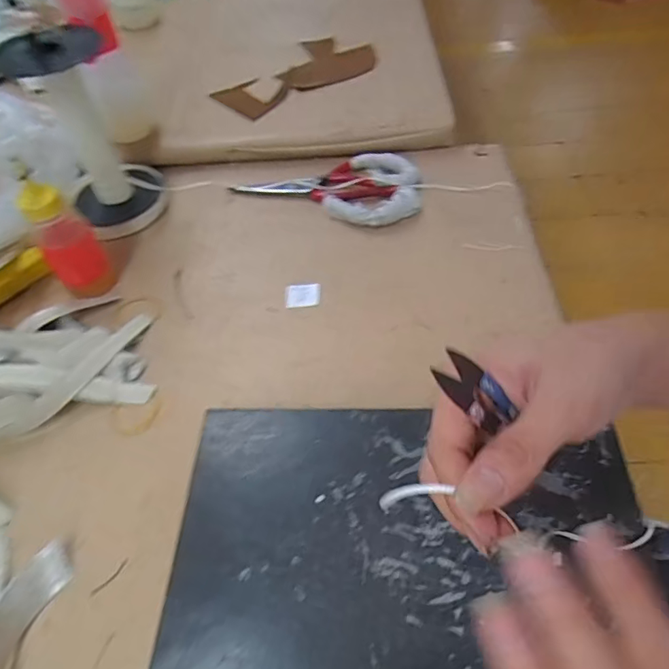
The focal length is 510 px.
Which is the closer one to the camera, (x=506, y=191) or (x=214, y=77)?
(x=506, y=191)

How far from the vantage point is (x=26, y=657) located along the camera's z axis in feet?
1.07

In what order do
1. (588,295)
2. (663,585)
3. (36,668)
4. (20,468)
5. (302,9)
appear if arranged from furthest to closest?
(588,295) > (302,9) > (20,468) > (663,585) > (36,668)

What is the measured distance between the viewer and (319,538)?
0.34m

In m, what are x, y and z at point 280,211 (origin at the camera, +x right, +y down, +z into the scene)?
(-0.060, -0.137, 0.570)

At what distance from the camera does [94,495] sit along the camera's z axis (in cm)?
39.1

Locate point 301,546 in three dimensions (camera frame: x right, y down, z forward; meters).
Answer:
(-0.022, 0.140, 0.338)

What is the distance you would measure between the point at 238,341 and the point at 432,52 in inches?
19.26

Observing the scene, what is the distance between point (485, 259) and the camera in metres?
0.51

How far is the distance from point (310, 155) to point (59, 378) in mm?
378

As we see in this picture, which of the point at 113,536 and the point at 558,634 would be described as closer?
the point at 558,634

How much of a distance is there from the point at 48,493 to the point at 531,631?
367mm

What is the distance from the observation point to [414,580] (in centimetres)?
31.9

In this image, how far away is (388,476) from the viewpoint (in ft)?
1.18

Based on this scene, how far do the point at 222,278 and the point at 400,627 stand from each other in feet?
1.15

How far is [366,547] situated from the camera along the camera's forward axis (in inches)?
13.10

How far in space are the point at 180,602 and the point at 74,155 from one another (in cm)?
44.1

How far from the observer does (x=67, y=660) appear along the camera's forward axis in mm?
325

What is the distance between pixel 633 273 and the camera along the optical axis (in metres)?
1.49

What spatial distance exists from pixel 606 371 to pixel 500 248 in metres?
0.31

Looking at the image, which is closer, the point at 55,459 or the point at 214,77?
the point at 55,459

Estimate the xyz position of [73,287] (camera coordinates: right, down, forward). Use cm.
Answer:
(-25.7, -4.7, 50.3)

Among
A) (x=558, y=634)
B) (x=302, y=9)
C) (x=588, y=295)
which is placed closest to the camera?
(x=558, y=634)
